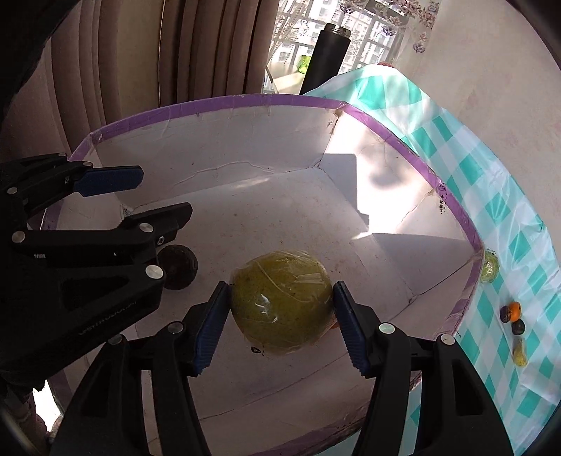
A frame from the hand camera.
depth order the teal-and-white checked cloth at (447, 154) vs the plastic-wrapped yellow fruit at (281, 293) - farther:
The teal-and-white checked cloth.
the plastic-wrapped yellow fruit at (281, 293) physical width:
0.054 metres.
